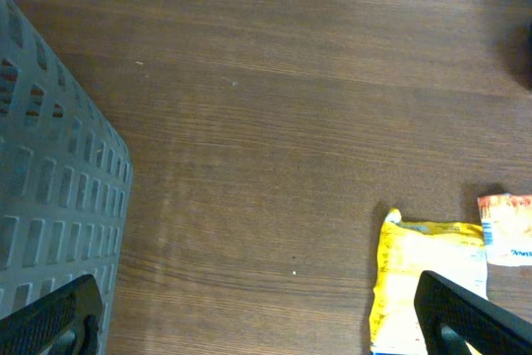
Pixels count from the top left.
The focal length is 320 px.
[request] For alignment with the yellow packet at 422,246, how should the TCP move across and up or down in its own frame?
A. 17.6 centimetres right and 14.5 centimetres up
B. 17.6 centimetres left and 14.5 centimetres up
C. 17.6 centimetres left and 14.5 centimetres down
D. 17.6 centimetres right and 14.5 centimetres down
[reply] D.
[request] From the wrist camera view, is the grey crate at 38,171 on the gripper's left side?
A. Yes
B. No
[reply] A.
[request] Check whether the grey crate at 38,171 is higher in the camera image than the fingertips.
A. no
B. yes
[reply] B.
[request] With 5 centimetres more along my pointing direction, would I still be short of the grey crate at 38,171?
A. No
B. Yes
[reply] B.
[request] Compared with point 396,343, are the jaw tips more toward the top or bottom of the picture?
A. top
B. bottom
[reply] A.
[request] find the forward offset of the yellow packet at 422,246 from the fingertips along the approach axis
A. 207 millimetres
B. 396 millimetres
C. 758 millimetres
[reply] A.
